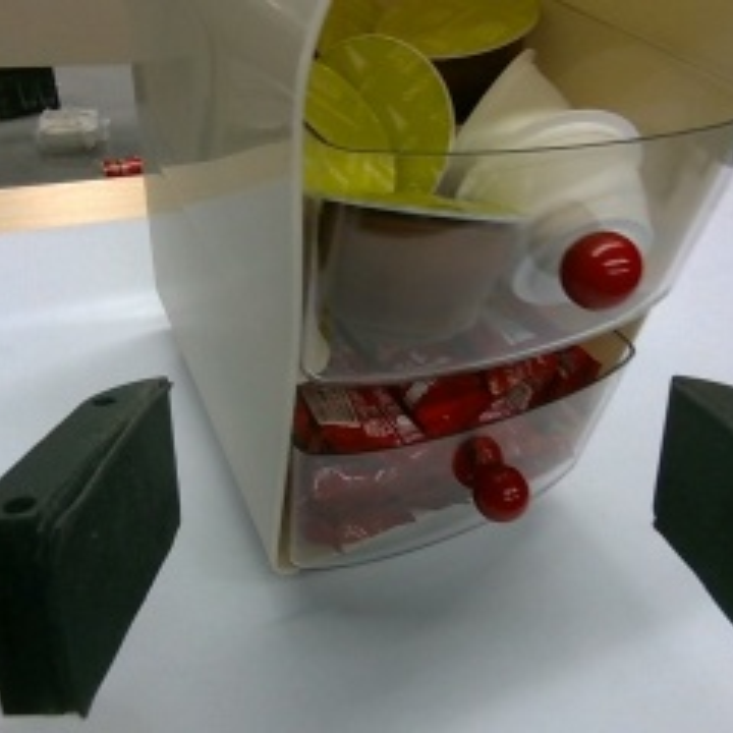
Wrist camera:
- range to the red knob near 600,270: 13.9 cm
